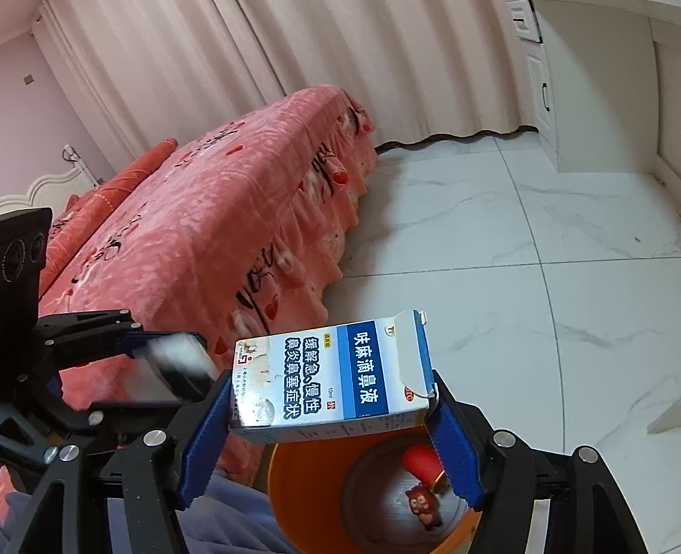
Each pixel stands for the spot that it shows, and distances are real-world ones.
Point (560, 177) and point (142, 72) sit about 2370 millimetres from each other.
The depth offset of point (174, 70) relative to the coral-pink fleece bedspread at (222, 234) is 893 millimetres.
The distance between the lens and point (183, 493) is 55 millimetres.
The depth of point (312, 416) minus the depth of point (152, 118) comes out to -1589 millimetres.
